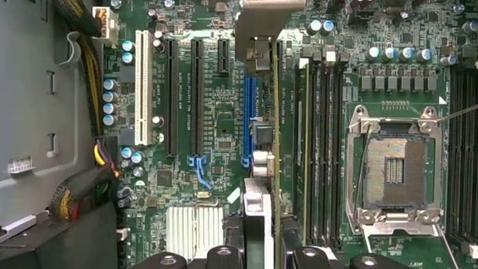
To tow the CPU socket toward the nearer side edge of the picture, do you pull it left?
No.
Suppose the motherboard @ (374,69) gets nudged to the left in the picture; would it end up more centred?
Yes.
